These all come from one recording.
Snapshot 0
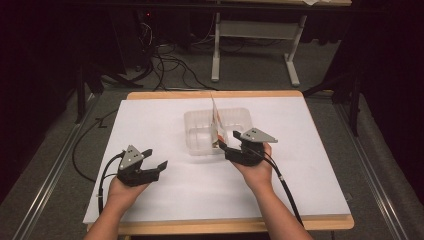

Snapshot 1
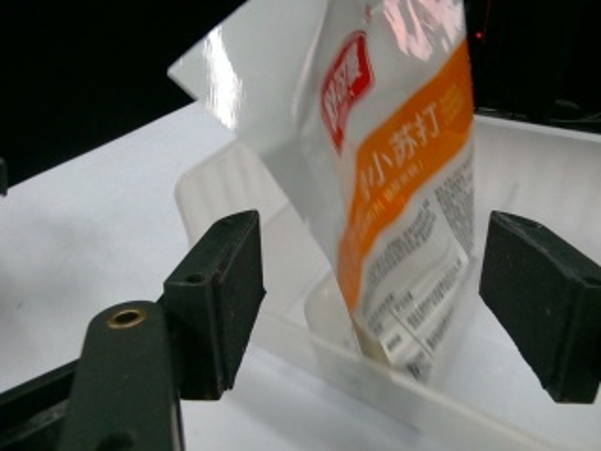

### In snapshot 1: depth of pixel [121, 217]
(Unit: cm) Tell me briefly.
35.8 cm, roughly.

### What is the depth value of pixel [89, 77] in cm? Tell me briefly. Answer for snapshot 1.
98.6 cm from the camera.

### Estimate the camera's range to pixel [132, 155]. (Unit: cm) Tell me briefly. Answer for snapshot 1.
Its depth is about 44.8 cm.

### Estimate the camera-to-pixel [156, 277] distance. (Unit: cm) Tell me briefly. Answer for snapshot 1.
Approximately 29.3 cm.

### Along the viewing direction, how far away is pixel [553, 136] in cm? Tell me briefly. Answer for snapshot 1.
Depth: 20.1 cm.

